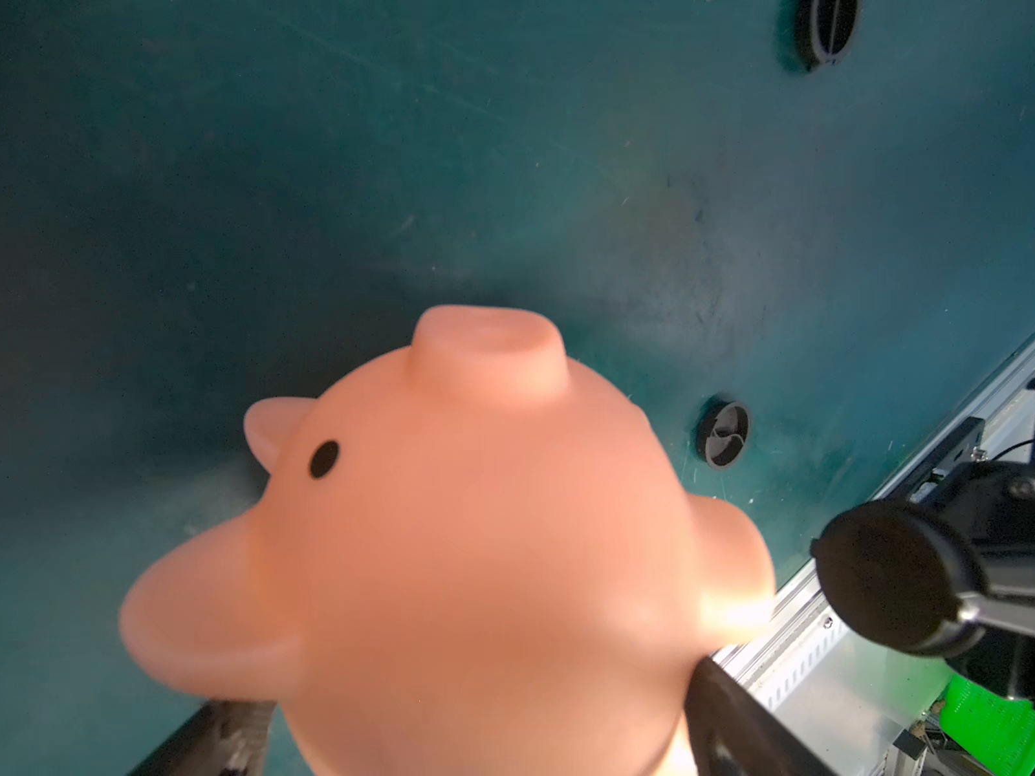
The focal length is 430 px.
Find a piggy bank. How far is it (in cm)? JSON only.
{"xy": [455, 505], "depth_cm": 7.2}
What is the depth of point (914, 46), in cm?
21.9
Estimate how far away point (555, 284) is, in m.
0.163
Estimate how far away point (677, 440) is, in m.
0.223
